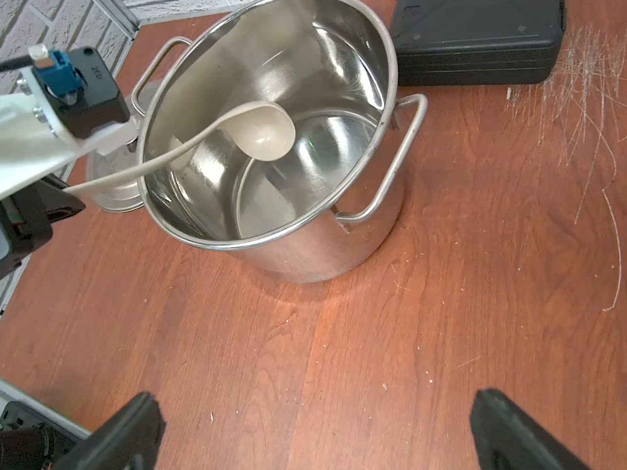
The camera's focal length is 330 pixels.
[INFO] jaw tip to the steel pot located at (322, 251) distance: 21.2cm
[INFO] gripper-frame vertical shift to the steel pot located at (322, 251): 6.9cm down
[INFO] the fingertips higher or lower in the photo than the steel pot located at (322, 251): lower
